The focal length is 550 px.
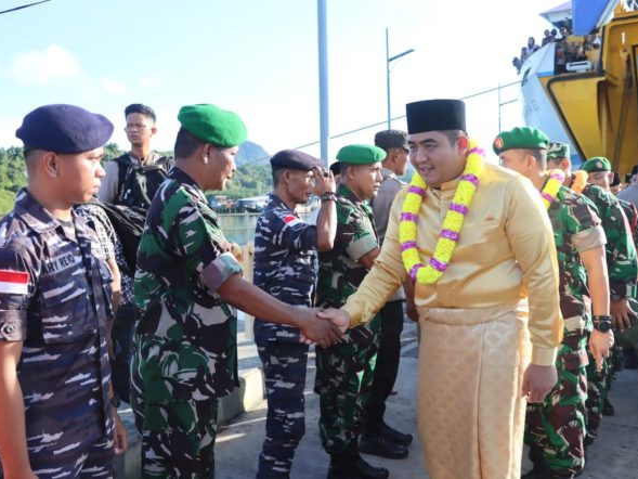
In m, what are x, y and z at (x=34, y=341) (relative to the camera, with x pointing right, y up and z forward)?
(-0.83, -0.30, 1.61)

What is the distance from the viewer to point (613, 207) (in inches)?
145

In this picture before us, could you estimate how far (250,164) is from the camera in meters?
11.5

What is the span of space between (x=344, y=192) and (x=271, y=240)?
719 millimetres

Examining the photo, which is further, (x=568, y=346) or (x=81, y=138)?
(x=568, y=346)

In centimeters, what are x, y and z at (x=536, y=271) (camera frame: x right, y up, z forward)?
(83, -12, 211)

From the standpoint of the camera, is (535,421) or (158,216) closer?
(158,216)

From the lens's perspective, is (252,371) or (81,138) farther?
(252,371)

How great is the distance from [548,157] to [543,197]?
78cm

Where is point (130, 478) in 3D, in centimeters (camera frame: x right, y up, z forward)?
(-100, -126, 293)

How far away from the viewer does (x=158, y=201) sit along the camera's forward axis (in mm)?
2080

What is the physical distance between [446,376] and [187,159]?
1359mm

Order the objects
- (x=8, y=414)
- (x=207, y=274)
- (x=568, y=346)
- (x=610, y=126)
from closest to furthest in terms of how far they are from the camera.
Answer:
(x=8, y=414), (x=207, y=274), (x=568, y=346), (x=610, y=126)

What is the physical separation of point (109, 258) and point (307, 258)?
1.11m

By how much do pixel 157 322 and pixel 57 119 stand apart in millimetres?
828

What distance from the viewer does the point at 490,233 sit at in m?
2.18

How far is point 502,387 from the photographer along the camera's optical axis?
2.19 meters

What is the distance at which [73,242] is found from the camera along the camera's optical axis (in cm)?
174

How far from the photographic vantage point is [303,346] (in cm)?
297

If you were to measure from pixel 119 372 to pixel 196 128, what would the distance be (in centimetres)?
182

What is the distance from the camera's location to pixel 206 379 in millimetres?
2134

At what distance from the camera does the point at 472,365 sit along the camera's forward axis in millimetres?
2192

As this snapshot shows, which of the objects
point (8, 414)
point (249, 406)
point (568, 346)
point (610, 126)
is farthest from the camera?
point (610, 126)
